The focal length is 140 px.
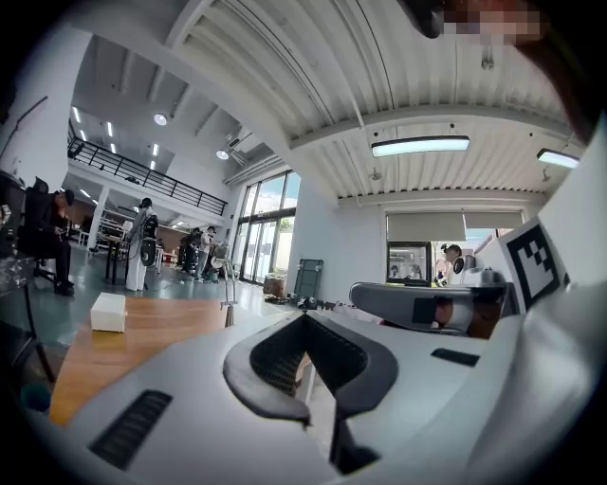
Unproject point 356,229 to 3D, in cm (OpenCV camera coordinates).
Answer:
(122.2, -28.0, 325.1)

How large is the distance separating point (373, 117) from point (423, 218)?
8.352 ft

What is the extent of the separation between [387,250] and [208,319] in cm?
323.7

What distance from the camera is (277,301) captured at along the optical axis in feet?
10.33

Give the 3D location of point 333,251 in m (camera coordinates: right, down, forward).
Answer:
(0.706, 0.241, 3.412)

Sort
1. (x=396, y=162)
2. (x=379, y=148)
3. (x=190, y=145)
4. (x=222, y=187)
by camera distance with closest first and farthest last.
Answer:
(x=379, y=148)
(x=396, y=162)
(x=190, y=145)
(x=222, y=187)

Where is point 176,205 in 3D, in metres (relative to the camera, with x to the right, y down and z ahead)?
(-5.337, -1.537, 4.762)

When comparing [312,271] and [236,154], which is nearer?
[312,271]

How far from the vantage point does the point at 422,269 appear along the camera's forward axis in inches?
99.20

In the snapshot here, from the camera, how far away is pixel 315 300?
123.77 inches

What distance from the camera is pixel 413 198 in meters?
2.56

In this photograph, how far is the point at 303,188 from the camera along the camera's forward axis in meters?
4.35

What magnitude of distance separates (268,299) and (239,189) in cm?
558.1

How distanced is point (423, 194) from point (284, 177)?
187.68 inches

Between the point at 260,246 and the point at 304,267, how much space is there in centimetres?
243.1

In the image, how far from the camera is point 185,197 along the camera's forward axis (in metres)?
5.08

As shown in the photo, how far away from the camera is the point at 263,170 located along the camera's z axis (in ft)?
18.40

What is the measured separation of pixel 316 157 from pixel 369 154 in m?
0.87

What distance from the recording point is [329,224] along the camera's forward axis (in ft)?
11.87

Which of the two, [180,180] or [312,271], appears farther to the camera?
[180,180]

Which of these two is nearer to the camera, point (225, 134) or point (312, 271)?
point (312, 271)

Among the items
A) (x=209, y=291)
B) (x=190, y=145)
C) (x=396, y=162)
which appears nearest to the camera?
(x=396, y=162)

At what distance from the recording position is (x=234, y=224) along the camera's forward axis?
609.5 cm
